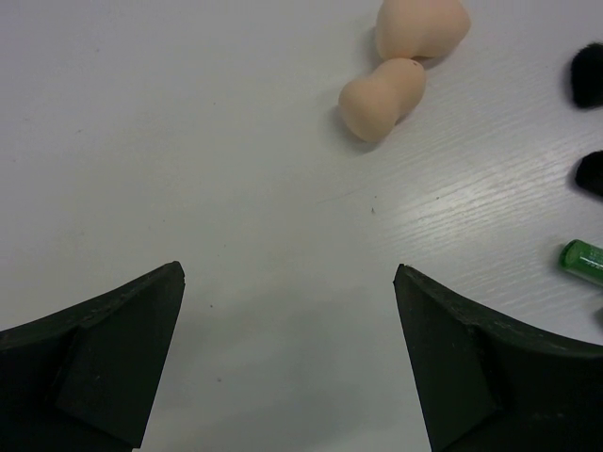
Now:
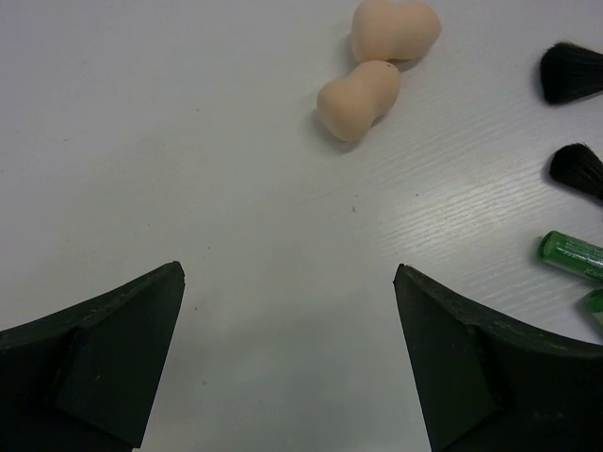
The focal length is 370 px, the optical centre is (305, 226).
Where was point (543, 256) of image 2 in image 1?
[565, 265]
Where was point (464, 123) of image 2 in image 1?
[488, 125]
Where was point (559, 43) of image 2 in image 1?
[593, 44]
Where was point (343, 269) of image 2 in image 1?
[360, 271]
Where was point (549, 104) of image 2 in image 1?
[579, 107]
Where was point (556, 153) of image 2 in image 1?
[583, 158]
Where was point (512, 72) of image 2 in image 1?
[541, 73]
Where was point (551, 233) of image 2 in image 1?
[574, 241]
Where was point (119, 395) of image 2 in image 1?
on the gripper
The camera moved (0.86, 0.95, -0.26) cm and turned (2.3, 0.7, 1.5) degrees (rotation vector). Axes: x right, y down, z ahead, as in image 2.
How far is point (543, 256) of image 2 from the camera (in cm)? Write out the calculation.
In image 1: (565, 265)
Lens distortion: small
Without the rotation = (565, 265) rotated by (-2.3, -0.7, -1.5) degrees = (561, 273)
Parallax in x = 561 − 543 = 18 px
Pixels from centre = 561 − 305 = 256 px
Depth = (focal length × move right − pixels from centre × move ahead) ÷ parallax = (370 × 0.86 − 256 × (-0.26)) ÷ 18 = (318.2 − (-66.56)) ÷ 18 = 384.76 ÷ 18 = 21.4 cm
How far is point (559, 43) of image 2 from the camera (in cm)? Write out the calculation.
In image 1: (593, 44)
Lens distortion: small
Without the rotation = (593, 44) rotated by (-2.3, -0.7, -1.5) degrees = (576, 57)
Parallax in x = 576 − 559 = 17 px
Pixels from centre = 576 − 305 = 271 px
Depth = (focal length × move right − pixels from centre × move ahead) ÷ parallax = (370 × 0.86 − 271 × (-0.26)) ÷ 17 = (318.2 − (-70.46)) ÷ 17 = 388.66 ÷ 17 = 22.9 cm
